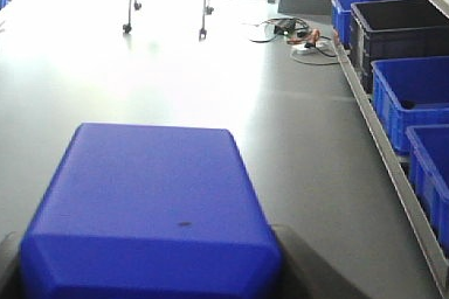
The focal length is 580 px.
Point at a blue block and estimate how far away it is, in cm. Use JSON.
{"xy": [152, 207], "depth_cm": 11.2}
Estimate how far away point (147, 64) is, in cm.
301.4
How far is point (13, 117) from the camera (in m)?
2.416
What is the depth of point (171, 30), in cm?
350.9
